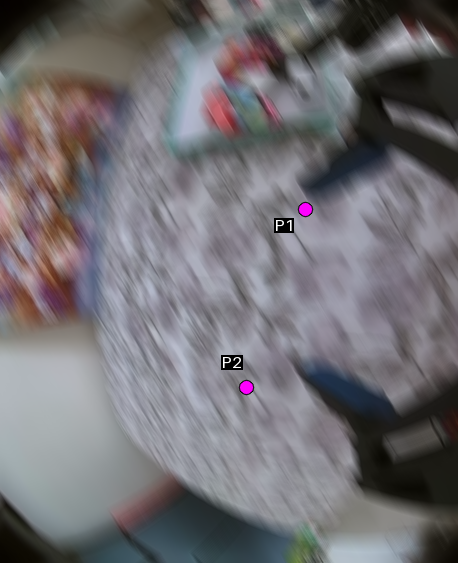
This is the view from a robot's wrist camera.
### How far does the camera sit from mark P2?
roughly 273 mm

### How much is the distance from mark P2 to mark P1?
roughly 238 mm

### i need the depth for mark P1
roughly 212 mm

